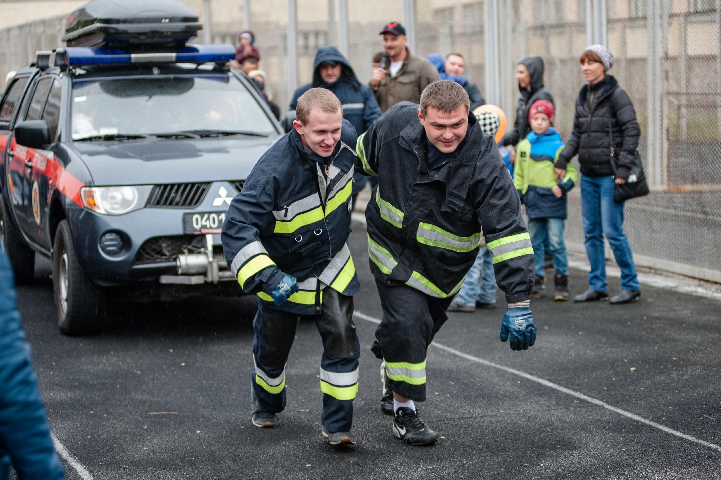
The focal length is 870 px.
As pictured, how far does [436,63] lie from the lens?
9.05m

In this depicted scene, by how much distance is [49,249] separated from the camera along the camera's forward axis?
6.96m

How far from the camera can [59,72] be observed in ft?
24.2

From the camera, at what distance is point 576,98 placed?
895 centimetres

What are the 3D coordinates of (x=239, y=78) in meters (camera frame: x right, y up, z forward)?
(-1.06, 1.42, 7.60)

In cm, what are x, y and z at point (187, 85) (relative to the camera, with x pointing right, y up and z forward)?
(-144, 129, 724)

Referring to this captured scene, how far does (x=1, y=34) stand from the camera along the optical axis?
28016 millimetres

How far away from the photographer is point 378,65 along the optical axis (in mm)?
9047

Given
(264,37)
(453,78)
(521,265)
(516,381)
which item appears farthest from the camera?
(264,37)

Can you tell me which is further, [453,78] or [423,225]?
[453,78]

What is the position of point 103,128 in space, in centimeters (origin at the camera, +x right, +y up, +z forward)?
(-203, 88, 684)

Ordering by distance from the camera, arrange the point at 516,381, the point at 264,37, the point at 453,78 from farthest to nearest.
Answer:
1. the point at 264,37
2. the point at 453,78
3. the point at 516,381

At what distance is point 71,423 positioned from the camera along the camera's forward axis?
4703 millimetres

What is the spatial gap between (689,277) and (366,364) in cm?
400

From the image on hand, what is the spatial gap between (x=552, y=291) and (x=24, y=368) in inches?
253

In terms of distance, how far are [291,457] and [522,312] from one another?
4.33ft

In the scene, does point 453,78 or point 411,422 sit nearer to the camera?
point 411,422

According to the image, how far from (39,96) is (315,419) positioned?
4.60m

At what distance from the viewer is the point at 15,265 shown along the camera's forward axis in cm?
852

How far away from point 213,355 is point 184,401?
98 cm

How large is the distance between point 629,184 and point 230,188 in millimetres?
3329

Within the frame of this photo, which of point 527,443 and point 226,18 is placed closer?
point 527,443

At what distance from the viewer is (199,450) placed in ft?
14.1
